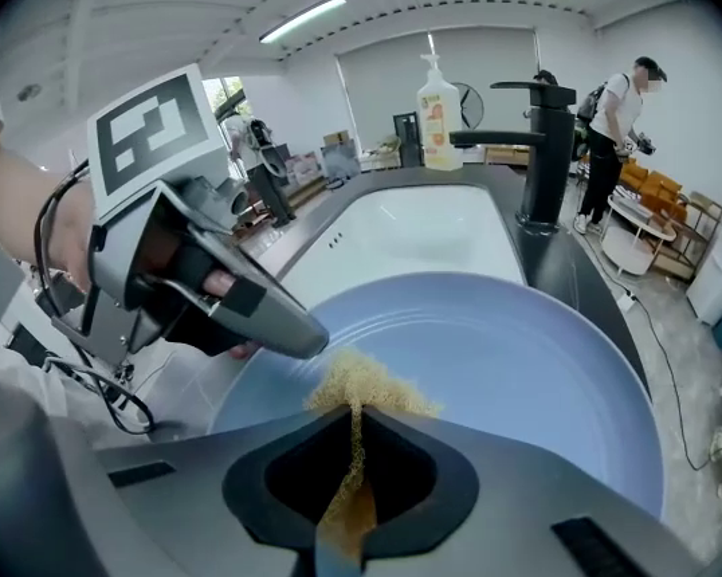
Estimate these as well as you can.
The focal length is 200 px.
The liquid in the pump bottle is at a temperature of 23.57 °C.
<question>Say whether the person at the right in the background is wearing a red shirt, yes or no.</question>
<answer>No, the person's shirt is white.</answer>
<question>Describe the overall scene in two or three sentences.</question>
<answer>A hand-held gripper holds a yellowish sponge against a blue plate over a white sink, while a second gripper with a black-and-white square marker is held at the left. A black faucet and a pump bottle stand by the sink. In the background of the bright room, a person in a white shirt and dark cap stands near some furniture.</answer>
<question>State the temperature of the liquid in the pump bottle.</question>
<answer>The liquid in the pump bottle is at 23.57 °C.</answer>
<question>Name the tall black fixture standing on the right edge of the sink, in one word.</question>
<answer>Faucet</answer>
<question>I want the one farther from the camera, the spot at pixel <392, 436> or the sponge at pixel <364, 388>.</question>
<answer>The sponge at pixel <364, 388></answer>
